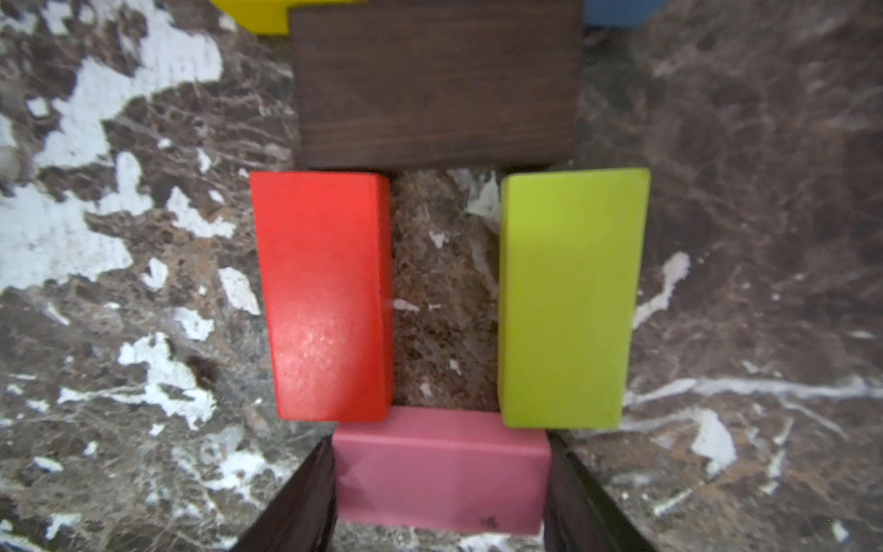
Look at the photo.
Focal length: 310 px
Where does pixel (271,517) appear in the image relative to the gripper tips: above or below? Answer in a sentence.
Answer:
Pixel (271,517) appears below the gripper tips in the image.
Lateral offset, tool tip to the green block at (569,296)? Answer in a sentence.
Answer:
My estimate is 0.030m right.
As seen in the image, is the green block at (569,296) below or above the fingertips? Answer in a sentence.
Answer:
In the image, the green block at (569,296) is above the fingertips.
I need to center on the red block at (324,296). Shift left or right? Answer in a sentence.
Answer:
Pretty sure it's left.
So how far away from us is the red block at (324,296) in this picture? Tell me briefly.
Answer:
0.075m from the camera.
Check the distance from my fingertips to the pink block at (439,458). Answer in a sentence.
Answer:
It measures 0.014m.
